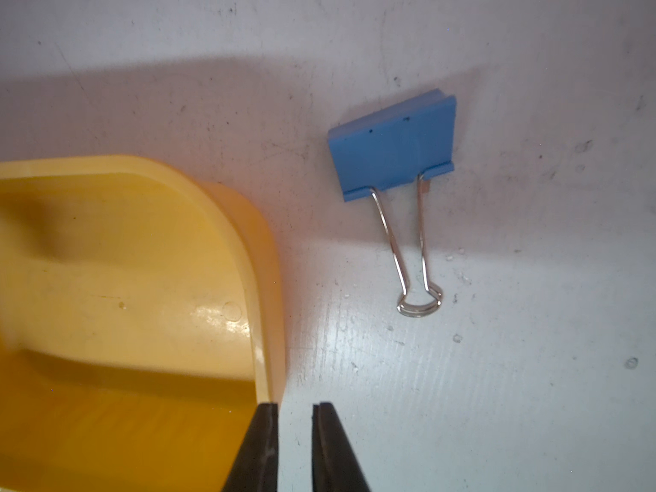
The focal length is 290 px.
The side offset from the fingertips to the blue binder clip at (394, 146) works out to 0.04 m to the right.
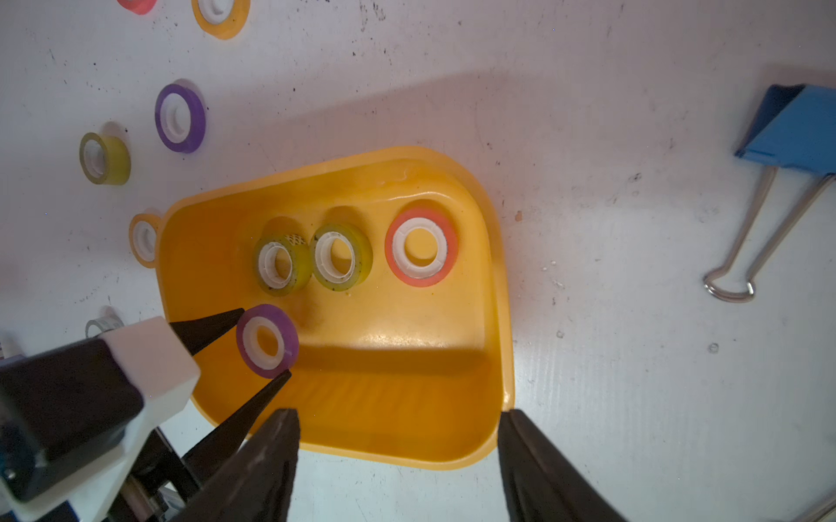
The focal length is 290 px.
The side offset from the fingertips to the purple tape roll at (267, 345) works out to 0.12 m to the left.
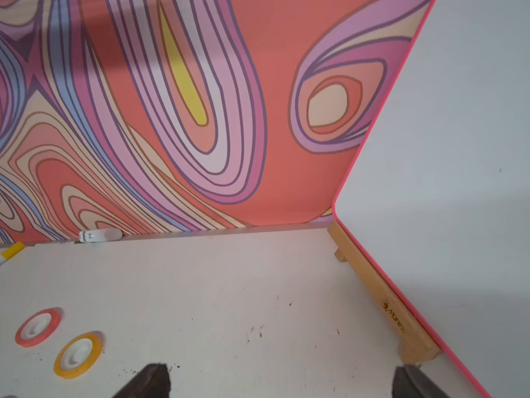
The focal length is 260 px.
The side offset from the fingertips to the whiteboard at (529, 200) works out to 0.18 m to the right.
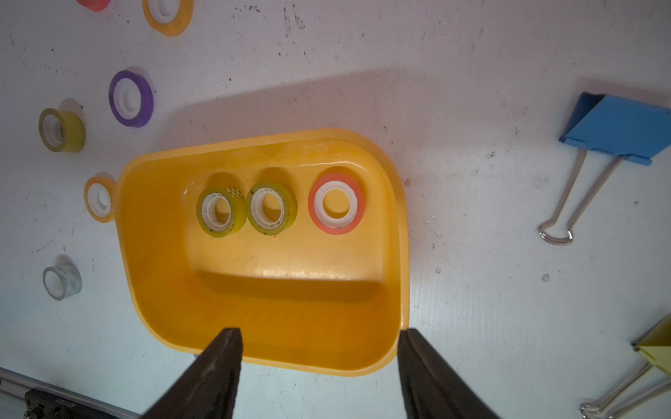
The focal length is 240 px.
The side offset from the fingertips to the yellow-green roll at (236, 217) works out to 0.09 m to the left.
